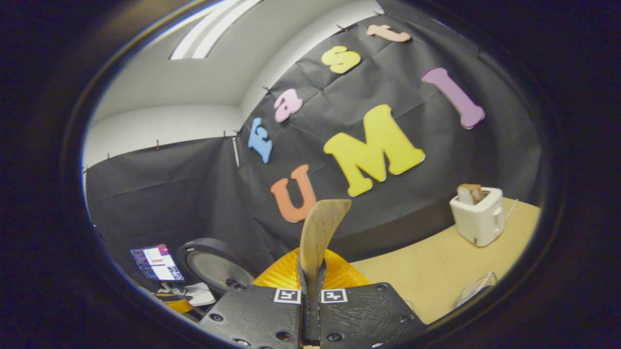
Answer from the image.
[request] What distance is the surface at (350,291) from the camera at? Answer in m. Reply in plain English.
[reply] 0.069 m from the camera.
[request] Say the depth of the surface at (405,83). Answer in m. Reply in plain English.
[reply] The surface at (405,83) sits about 0.413 m away.
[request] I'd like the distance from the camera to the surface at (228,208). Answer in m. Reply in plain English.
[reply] The depth is 1.075 m.
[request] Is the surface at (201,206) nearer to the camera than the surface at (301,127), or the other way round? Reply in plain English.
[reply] That's the surface at (301,127).
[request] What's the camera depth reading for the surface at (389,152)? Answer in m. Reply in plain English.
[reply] I'd estimate 0.545 m.
